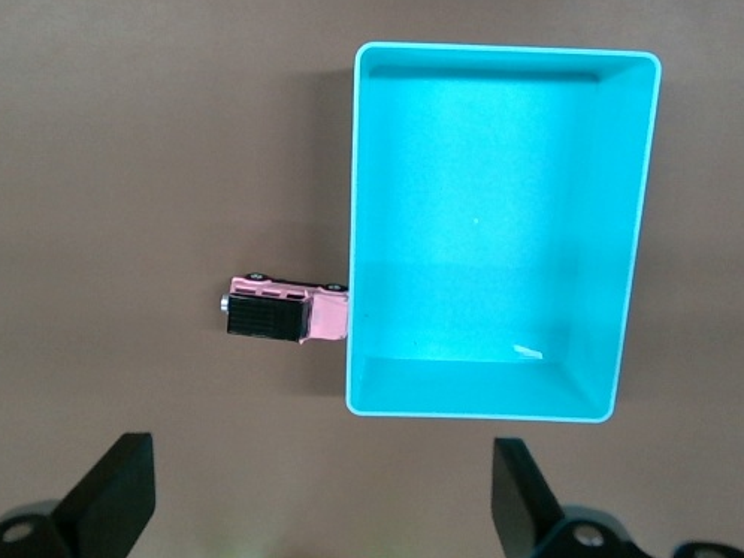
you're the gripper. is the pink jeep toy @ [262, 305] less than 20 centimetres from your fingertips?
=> no
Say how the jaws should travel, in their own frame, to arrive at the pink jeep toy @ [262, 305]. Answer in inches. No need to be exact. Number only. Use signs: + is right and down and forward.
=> [-3, 2, 15]
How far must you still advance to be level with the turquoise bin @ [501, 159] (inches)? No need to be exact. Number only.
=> 16
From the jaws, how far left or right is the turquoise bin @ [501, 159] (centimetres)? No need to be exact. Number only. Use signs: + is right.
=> 15
